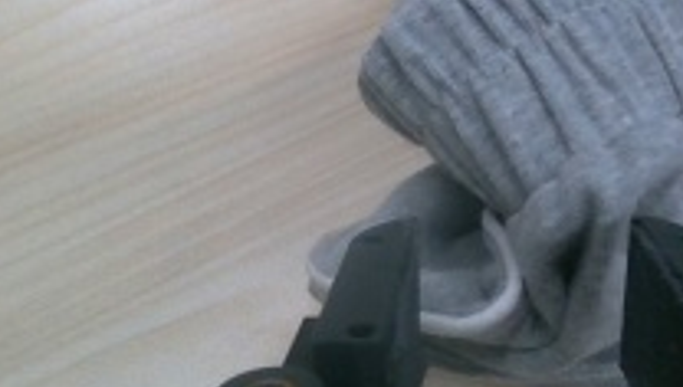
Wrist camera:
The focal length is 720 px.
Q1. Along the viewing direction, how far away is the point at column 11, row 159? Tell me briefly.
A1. From the viewpoint of this photo, the point at column 11, row 159 is 20.7 cm away.

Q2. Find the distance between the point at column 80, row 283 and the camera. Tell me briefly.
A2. The distance between the lens and the point at column 80, row 283 is 18.9 cm.

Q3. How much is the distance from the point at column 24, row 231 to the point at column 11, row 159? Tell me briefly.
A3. Straight-line distance, the point at column 24, row 231 to the point at column 11, row 159: 2.3 cm.

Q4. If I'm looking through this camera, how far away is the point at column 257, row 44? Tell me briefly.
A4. Along the camera's viewing axis, the point at column 257, row 44 is 23.8 cm out.

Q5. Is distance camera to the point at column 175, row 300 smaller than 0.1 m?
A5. no

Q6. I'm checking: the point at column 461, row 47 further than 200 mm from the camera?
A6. no

